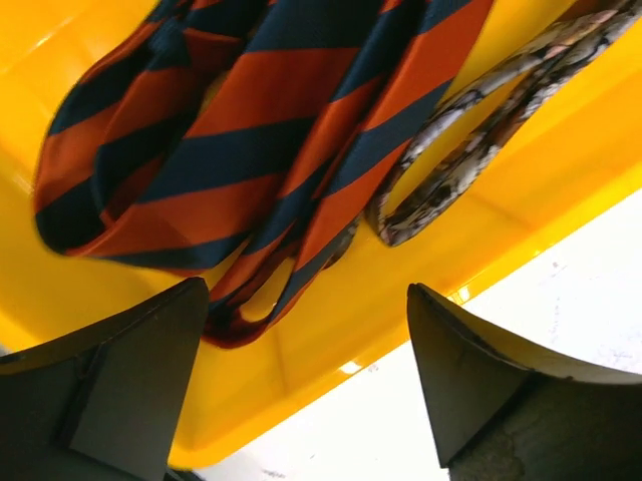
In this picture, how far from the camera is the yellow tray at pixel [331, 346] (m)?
0.179 metres from the camera.

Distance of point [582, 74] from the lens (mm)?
Point [582, 74] sits about 195 millimetres away.

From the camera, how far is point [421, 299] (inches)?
About 5.0 inches.

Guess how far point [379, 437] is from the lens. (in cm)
It's about 27.5 centimetres away.

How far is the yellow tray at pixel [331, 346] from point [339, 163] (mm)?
86 millimetres

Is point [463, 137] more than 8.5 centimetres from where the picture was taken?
Yes

